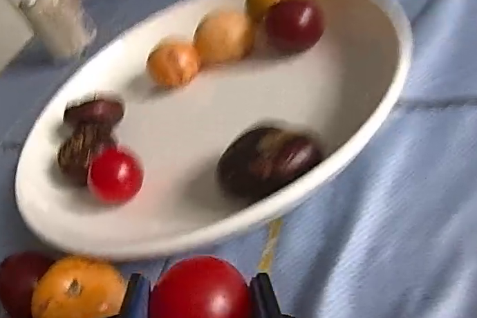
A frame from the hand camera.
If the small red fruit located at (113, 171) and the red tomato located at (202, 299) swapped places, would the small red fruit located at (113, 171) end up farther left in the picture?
no
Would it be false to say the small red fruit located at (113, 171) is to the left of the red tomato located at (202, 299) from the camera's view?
no
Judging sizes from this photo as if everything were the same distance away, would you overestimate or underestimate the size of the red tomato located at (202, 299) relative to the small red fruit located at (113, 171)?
overestimate
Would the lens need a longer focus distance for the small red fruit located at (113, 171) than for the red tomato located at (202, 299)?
yes
